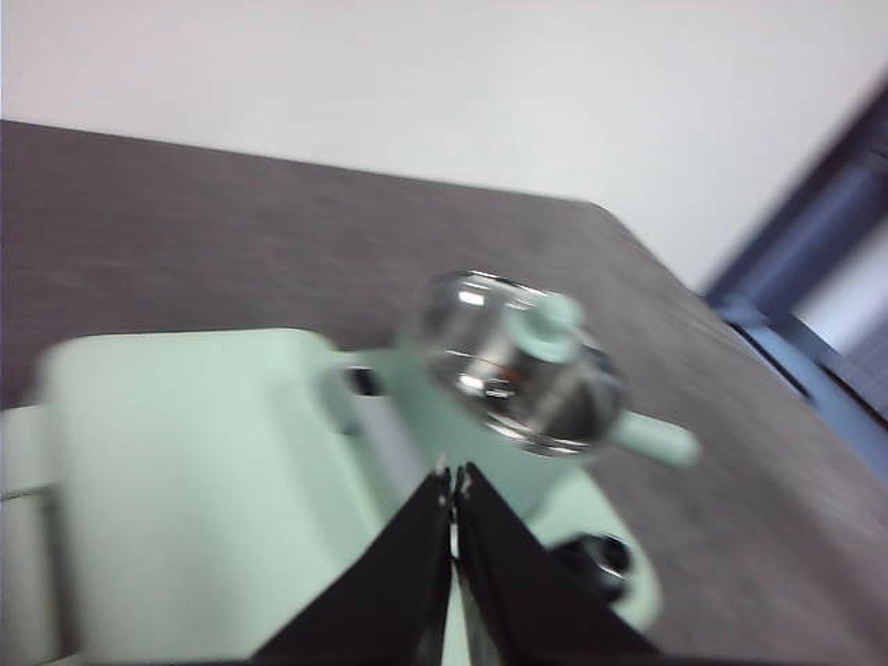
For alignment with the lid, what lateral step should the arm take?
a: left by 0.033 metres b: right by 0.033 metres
b

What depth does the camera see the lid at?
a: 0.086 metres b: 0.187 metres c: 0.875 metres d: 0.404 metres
d

